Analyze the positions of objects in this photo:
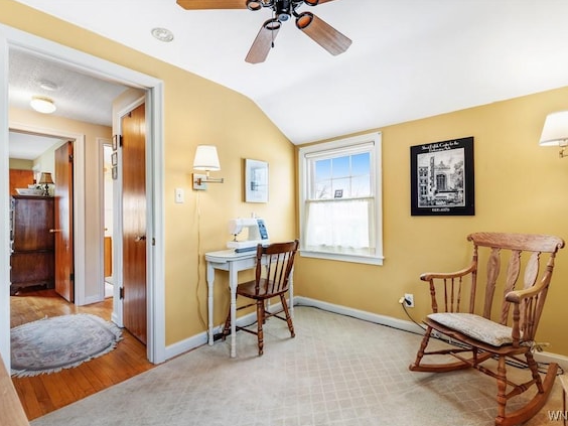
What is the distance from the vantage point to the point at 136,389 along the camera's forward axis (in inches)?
74.4

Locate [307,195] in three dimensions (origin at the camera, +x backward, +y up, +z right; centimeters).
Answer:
(-350, 21, 29)

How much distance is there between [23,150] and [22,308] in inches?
118

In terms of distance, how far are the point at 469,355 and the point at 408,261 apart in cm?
84

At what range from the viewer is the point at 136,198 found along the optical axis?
2.61 meters

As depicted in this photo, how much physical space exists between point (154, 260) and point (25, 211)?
3.52 metres

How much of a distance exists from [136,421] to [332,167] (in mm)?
2752

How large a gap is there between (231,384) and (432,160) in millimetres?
2364

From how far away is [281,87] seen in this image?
9.15ft

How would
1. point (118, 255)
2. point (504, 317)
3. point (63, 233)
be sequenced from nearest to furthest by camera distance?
point (504, 317), point (118, 255), point (63, 233)

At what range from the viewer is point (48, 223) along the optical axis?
4496 millimetres

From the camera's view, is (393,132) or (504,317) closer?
(504,317)

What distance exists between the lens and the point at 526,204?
215 cm

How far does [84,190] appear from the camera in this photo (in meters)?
3.70

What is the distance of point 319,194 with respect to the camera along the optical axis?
11.3 ft

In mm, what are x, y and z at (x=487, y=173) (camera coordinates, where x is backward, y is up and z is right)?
(-2300, 310, 1608)

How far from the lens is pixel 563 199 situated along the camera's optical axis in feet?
6.62

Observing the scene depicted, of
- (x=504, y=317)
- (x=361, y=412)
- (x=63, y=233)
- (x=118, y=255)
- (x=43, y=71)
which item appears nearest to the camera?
(x=361, y=412)

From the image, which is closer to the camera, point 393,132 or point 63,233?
point 393,132

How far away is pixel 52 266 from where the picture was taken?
14.8ft

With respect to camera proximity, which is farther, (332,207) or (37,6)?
(332,207)

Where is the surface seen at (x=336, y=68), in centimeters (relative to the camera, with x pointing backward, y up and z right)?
(-245, 120, 44)

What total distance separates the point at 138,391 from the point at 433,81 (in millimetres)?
3033
